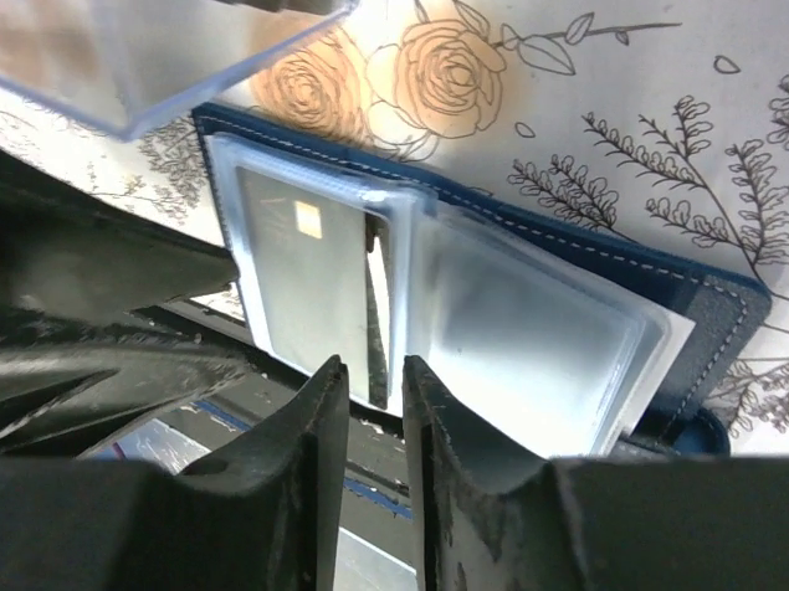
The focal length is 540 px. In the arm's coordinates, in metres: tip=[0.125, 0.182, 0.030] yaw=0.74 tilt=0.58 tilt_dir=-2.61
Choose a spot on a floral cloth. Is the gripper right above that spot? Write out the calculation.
Floral cloth: at (677, 119)
Going straight down, the gripper lands at: (405, 328)
Offset right in the picture ≈ 0.048 m
Offset up in the picture ≈ 0.071 m
Picture right, in the arm's axes = (cos(yaw), sin(yaw)) = (cos(0.74), sin(0.74)) = (0.738, 0.674)
Picture up, in the arm's axes = (-sin(yaw), cos(yaw)) = (-0.674, 0.738)
Move = offset right × picture right + offset up × picture up = 0.048 × (0.738, 0.674) + 0.071 × (-0.674, 0.738) = (-0.012, 0.085) m
Target = tip + move = (0.125, 0.182) + (-0.012, 0.085) = (0.113, 0.267) m
Distance to move = √((-0.012)² + 0.085²) = 0.086 m
Lined up (within 0.02 m)? 0.086 ≥ 0.02, so no
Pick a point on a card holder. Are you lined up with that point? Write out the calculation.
Card holder: at (715, 296)
Going straight down, the gripper lands at: (405, 328)
Offset right in the picture ≈ 0.068 m
Offset up in the picture ≈ 0.036 m
Picture right, in the arm's axes = (cos(yaw), sin(yaw)) = (cos(0.74), sin(0.74)) = (0.738, 0.674)
Picture up, in the arm's axes = (-sin(yaw), cos(yaw)) = (-0.674, 0.738)
Move = offset right × picture right + offset up × picture up = 0.068 × (0.738, 0.674) + 0.036 × (-0.674, 0.738) = (0.026, 0.072) m
Target = tip + move = (0.125, 0.182) + (0.026, 0.072) = (0.151, 0.254) m
Distance to move = √(0.026² + 0.072²) = 0.077 m
Lined up (within 0.02 m)? 0.077 ≥ 0.02, so no
